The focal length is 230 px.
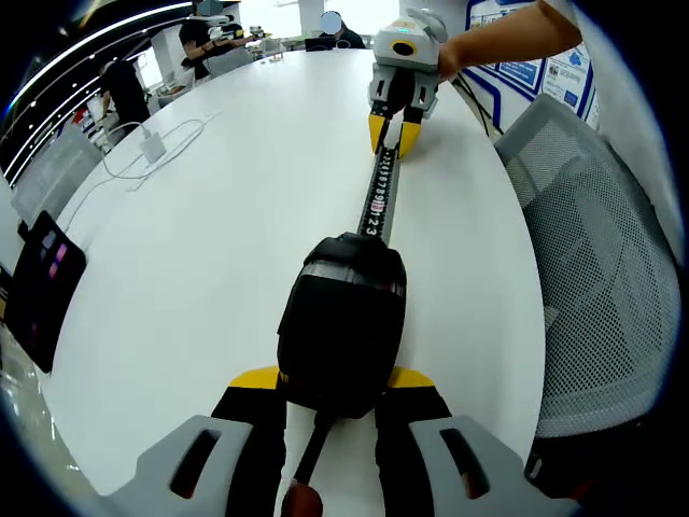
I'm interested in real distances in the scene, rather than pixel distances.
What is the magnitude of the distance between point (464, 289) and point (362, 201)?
124mm

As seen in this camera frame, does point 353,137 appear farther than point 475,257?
Yes

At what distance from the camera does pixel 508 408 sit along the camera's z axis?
0.365 ft

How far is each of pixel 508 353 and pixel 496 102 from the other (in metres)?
3.24

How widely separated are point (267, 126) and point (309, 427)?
40.2cm

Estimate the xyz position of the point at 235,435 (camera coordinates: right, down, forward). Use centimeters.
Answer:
(-3.3, 5.5, 5.2)

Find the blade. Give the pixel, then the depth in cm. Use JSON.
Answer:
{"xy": [380, 194], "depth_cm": 21.3}

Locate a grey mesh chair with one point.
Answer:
[603,281]

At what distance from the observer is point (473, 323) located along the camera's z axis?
0.494 ft

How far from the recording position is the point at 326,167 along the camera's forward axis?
24.7 centimetres

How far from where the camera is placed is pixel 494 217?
8.18 inches

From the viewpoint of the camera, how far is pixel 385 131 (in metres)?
0.25

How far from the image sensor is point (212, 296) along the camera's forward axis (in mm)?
167

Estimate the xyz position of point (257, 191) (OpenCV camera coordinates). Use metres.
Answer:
(-0.089, -0.078, 0.230)

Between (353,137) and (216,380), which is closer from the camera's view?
(216,380)

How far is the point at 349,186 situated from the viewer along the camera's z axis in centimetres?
22.8

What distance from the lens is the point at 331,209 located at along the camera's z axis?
212 mm

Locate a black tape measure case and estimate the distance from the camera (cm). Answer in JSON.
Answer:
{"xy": [342, 323], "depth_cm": 6.8}

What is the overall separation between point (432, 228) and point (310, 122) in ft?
0.87

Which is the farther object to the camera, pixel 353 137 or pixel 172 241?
pixel 353 137
